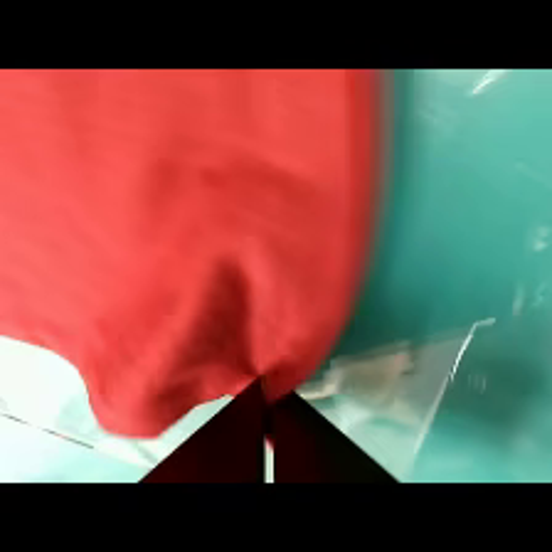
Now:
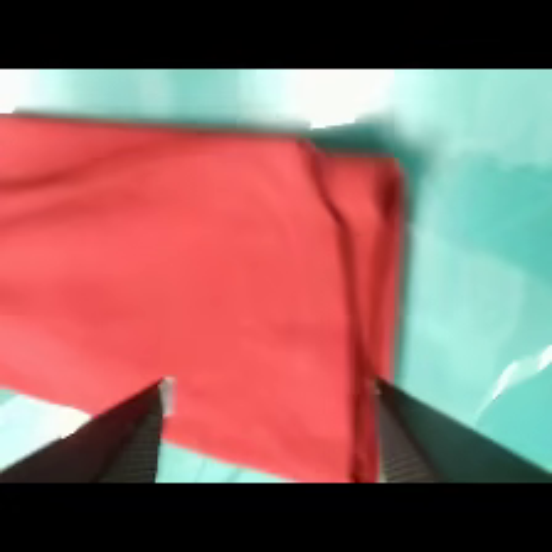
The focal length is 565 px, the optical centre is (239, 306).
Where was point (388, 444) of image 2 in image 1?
on the gripper
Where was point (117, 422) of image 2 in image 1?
on the gripper
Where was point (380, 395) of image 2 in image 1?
on the gripper
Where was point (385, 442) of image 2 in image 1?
on the gripper
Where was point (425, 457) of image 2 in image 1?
on the gripper
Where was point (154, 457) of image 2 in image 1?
on the gripper
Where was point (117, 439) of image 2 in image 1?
on the gripper
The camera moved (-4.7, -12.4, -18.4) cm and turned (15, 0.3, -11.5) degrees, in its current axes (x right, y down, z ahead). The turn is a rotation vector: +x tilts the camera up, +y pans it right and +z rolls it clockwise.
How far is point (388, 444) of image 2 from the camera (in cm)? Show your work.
Same point in image 1: it moves with the camera, so can't triangulate
Depth by eye ≈ 17.5 cm
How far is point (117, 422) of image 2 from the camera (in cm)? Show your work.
Same point in image 1: it moves with the camera, so can't triangulate
Depth by eye ≈ 16.1 cm
